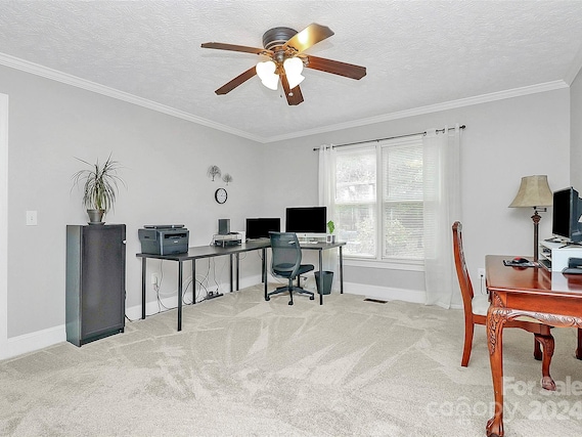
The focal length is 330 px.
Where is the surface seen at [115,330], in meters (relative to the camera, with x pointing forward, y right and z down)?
(3.05, -1.66, 1.05)

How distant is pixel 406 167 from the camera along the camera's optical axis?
436cm

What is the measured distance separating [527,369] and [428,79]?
8.57ft

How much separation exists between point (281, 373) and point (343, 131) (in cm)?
355

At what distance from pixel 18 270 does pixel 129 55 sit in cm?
199

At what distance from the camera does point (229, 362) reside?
2.48 meters

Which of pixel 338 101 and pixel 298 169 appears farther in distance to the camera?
pixel 298 169

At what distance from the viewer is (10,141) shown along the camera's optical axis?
8.54 ft

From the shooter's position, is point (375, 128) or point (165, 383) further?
point (375, 128)

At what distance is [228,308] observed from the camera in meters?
3.92

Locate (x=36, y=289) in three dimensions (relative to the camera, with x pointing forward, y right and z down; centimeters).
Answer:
(276, -219, 61)

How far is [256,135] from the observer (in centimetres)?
535

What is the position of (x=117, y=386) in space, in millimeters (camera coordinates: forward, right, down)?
(2114, -1135, 1093)

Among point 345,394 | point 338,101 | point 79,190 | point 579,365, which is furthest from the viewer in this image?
point 338,101

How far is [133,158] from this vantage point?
3.59m

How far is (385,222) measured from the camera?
4542mm

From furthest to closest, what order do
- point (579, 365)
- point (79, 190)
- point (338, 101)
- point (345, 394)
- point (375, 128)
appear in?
1. point (375, 128)
2. point (338, 101)
3. point (79, 190)
4. point (579, 365)
5. point (345, 394)

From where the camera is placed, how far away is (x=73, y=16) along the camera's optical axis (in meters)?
2.12

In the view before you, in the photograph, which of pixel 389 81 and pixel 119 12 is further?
pixel 389 81

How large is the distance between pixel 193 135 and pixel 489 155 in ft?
11.8

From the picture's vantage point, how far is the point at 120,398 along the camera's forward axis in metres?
1.97

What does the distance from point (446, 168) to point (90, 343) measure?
4142 millimetres

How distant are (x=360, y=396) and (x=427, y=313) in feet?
6.66
